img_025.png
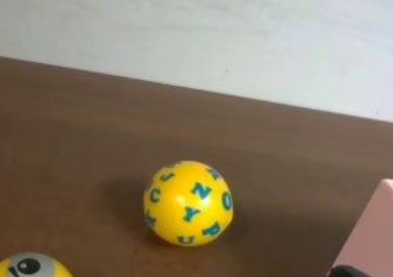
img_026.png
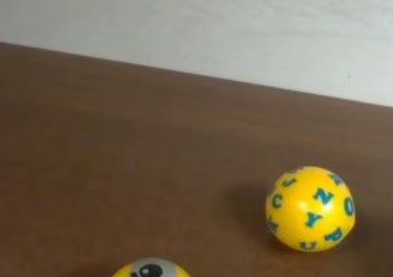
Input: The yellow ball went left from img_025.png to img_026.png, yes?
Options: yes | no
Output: no
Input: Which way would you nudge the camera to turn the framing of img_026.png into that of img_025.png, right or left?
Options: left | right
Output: right
